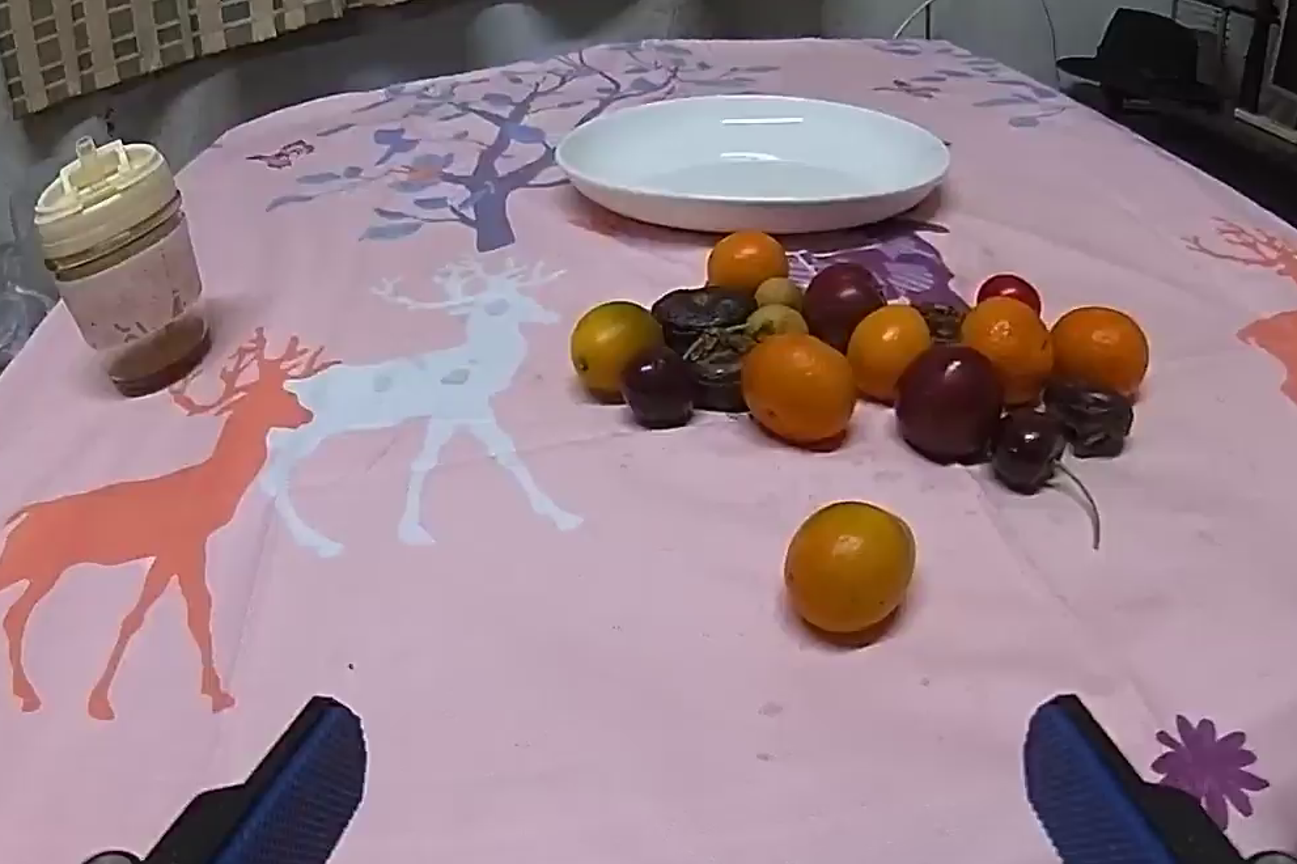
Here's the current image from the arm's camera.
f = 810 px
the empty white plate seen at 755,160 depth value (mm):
540
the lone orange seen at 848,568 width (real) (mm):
36
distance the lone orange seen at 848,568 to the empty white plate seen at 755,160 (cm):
41
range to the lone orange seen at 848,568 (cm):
21
